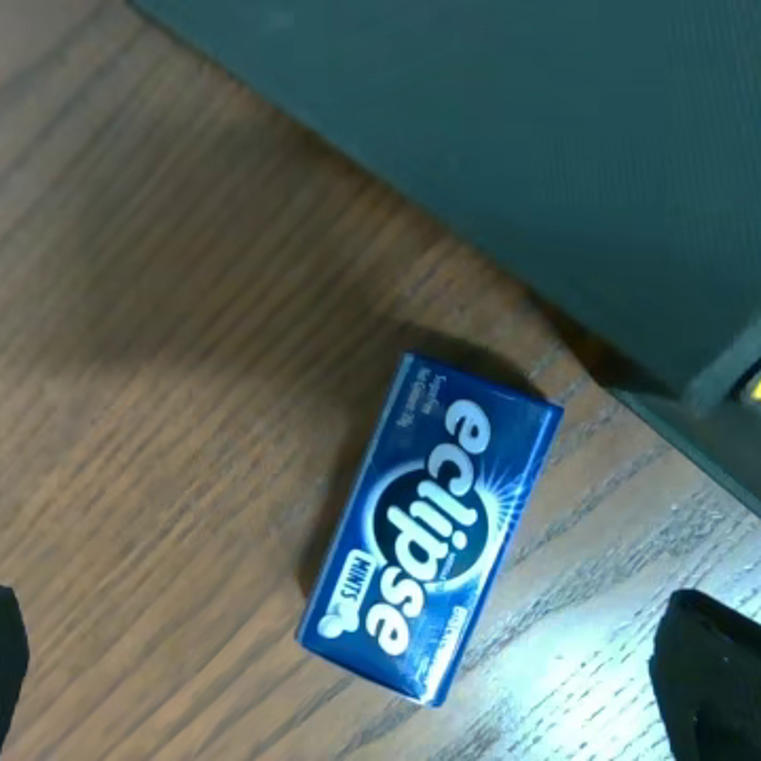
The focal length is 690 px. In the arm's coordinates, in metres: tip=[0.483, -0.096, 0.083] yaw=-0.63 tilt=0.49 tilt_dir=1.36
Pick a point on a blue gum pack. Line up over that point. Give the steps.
Blue gum pack: at (428, 554)
Where the gripper would land: (388, 521)
Offset right in the picture ≈ 0.009 m
Offset up in the picture ≈ -0.008 m
Picture right, in the arm's axes = (cos(yaw), sin(yaw)) = (cos(-0.63), sin(-0.63)) = (0.808, -0.589)
Picture up, in the arm's axes = (-sin(yaw), cos(yaw)) = (0.589, 0.808)
Move = offset right × picture right + offset up × picture up = 0.009 × (0.808, -0.589) + (-0.008) × (0.589, 0.808) = (0.003, -0.012) m
Goal = tip + move = (0.483, -0.096) + (0.003, -0.012) = (0.486, -0.108) m
Distance to move = √(0.003² + (-0.012)²) = 0.012 m
Lined up already (within 0.02 m)? 0.012 < 0.02, so yes
